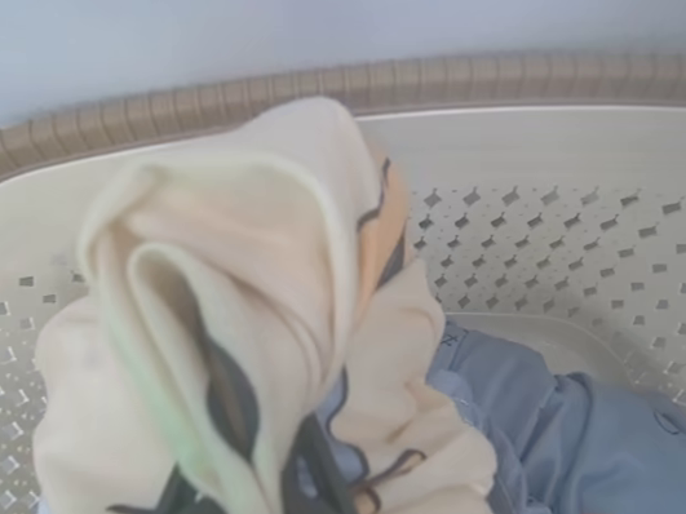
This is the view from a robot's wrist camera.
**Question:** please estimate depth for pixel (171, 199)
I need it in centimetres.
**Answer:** 8.4 cm, roughly.

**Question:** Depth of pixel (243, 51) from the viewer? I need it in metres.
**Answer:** The depth is 0.150 m.

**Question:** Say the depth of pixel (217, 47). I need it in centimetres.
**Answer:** That's 14.7 cm.

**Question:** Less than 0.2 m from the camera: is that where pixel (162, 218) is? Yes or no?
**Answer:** yes

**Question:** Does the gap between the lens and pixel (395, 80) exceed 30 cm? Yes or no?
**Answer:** no

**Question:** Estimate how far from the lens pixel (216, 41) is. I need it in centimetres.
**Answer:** Looks like 14.5 cm.

